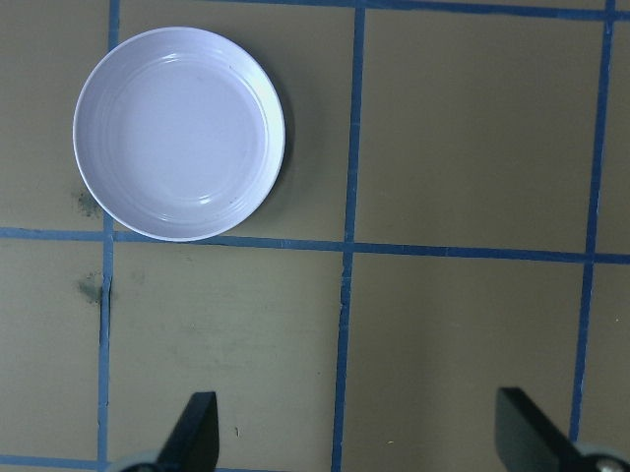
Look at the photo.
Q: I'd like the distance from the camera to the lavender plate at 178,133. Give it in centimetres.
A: approximately 44.7cm
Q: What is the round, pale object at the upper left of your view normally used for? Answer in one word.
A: Eating
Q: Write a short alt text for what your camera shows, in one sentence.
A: A pale, empty plate sits on a tan surface marked with a grid of blue lines, with two dark gripper fingers at the bottom edge.
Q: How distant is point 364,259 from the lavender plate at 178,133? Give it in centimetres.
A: approximately 22.2cm
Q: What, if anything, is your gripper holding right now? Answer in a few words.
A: Nothing at all.
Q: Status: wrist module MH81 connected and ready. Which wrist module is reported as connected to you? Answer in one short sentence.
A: The connected wrist module is MH81.
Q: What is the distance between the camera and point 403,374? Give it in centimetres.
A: approximately 45.9cm
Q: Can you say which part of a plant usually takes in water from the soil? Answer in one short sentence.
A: A plant's roots usually take in water from the soil.
